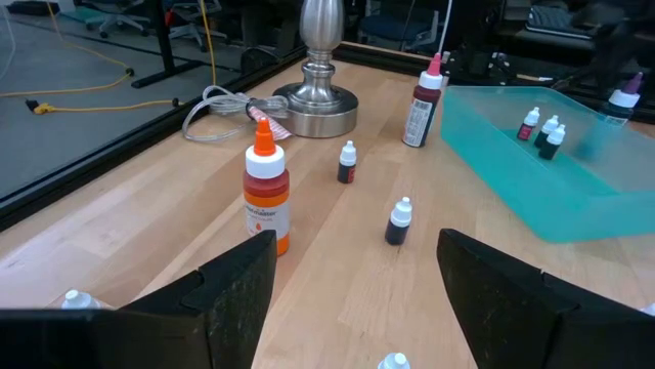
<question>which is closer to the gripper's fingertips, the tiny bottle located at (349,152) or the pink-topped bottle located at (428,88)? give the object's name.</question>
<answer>the tiny bottle</answer>
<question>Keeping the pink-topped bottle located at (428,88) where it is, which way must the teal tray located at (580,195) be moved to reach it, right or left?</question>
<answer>left</answer>
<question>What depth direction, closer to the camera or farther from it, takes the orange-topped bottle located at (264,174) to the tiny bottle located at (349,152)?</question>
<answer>farther</answer>
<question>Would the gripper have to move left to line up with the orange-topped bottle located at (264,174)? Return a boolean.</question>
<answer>true</answer>
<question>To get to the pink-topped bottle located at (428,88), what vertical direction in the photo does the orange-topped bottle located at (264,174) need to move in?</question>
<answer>up</answer>
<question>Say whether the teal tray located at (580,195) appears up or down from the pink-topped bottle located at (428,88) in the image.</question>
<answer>down</answer>
